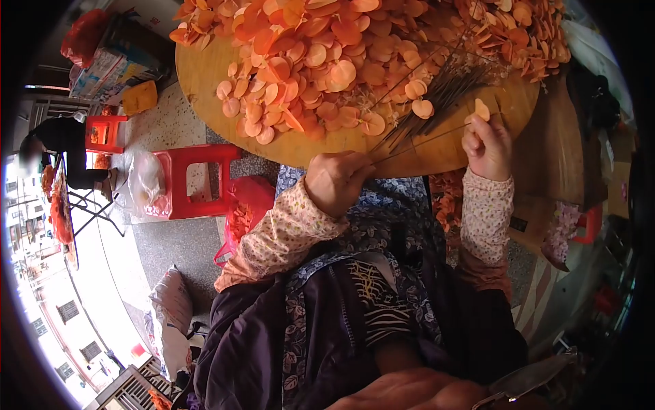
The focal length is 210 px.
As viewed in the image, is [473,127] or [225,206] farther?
[225,206]

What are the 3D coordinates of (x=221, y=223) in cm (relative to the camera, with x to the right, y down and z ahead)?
(-63.7, 14.3, 115.1)

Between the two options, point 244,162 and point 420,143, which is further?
point 244,162

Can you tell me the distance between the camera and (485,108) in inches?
6.85

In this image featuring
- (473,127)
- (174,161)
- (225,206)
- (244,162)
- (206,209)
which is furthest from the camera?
(244,162)

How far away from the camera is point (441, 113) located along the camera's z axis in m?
0.270

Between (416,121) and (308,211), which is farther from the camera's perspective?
(416,121)

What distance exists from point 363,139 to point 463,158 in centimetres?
16.8

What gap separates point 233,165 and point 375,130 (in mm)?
1017

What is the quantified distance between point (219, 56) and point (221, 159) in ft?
2.137

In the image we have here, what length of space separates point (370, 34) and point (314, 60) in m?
0.100

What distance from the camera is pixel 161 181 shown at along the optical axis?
607 mm

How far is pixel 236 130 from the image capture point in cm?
31.7

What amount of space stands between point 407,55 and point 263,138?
10.41 inches

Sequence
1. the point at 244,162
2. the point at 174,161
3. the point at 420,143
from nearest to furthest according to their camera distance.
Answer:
the point at 420,143, the point at 174,161, the point at 244,162

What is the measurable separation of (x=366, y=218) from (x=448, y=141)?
0.205 m

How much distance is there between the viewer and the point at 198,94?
320 millimetres

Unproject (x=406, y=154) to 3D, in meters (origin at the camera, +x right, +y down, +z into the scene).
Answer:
(0.120, -0.068, 0.292)

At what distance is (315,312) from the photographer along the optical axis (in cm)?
17.7

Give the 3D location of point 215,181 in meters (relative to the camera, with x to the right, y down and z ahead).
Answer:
(-0.658, -0.113, 1.111)

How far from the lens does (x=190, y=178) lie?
113.4cm

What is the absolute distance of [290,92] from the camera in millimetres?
268

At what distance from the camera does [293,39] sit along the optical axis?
23.6 centimetres
